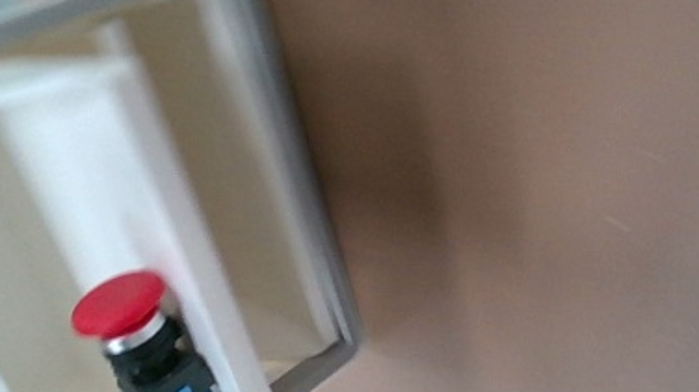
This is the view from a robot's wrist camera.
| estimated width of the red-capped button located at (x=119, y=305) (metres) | 0.04 |
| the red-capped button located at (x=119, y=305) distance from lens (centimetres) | 29 |
